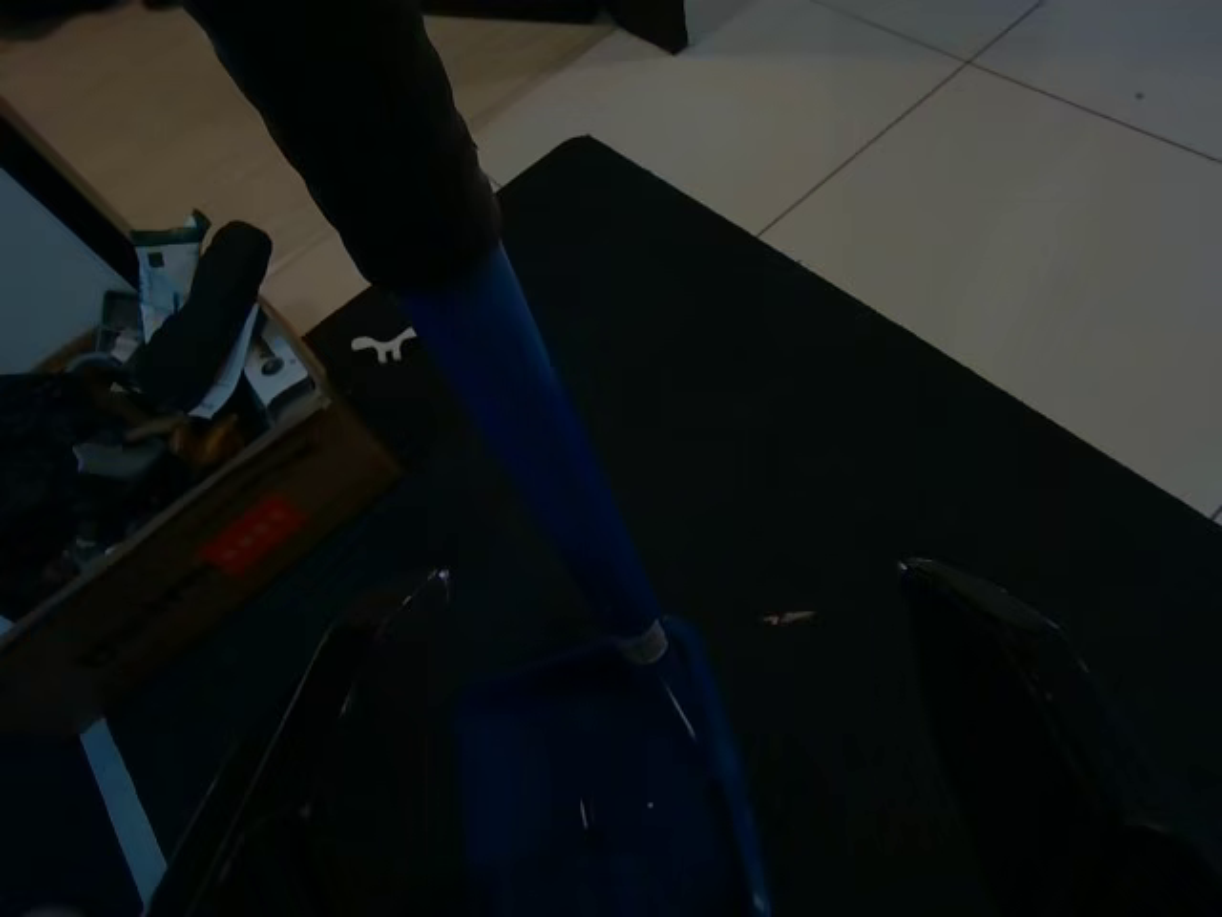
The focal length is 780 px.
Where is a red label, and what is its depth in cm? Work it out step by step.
Position in the image: (273, 516)
Endpoints: (215, 566), (291, 505)
Size in pixels = sqrt((291 - 215)^2 + (566 - 505)^2) = 97 px
Actual size ≈ 8.9 cm
Depth = focal length * actual size / size in pixels = 780 * 8.9 / 97 = 71.6 cm
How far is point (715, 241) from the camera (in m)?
0.96
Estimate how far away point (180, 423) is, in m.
0.74
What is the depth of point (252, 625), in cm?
78.2
